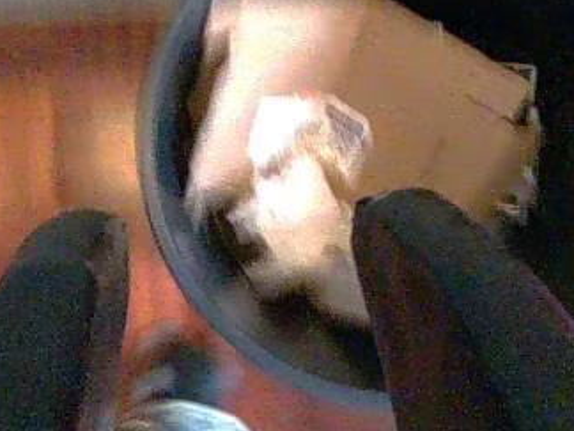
### What is the depth value of the point at (374, 277)?
100 mm.

### Is the round dark waste bin at (415, 126) less than 200 mm out from the lens? Yes or no?
No.

### Along the viewing direction, how far away is the point at (550, 172)?
416 mm.

### Check which of the point at (341, 318) and the point at (78, 247) is farther from the camera.
The point at (341, 318).

### Report the depth value at the point at (381, 288).
97 mm.

### Measure the straight-line distance from the round dark waste bin at (415, 126) to the point at (381, 288).
309 mm.

### How far is the point at (229, 25) from where the picture was taken?
369 mm.

### Looking at this photo, what's the depth of the point at (385, 82)?
390 mm.

